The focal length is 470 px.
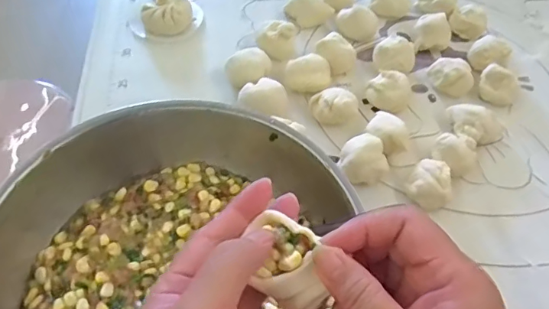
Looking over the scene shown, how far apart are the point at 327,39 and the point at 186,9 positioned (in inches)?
6.72

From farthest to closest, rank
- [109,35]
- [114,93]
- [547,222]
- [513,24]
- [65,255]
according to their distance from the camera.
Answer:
[513,24], [109,35], [114,93], [547,222], [65,255]

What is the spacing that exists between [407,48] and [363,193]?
17.9 centimetres

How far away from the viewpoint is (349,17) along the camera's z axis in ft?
1.86

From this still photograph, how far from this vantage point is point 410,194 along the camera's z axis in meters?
0.44

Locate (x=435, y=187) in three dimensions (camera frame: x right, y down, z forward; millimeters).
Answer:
(146, 29, 428)

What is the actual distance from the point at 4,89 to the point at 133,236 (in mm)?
533

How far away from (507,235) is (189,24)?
0.41 meters

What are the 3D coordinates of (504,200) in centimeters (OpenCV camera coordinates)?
(22.1, 4.4, 45.6)

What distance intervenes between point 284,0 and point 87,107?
28.4cm

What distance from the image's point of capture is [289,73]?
20.32 inches

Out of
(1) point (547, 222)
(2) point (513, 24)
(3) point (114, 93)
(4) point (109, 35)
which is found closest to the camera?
(1) point (547, 222)

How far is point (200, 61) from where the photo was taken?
54.4cm

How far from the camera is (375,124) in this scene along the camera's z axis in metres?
0.46

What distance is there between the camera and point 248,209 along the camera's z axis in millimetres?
247

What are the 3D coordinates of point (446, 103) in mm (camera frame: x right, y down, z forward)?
(194, -58, 536)

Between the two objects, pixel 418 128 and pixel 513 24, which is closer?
pixel 418 128

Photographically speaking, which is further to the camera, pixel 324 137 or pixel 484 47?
pixel 484 47

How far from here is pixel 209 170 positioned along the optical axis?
0.42 m

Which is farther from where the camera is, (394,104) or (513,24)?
(513,24)

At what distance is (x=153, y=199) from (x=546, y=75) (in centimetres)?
47.3

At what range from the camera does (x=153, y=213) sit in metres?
0.38

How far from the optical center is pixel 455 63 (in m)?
0.52
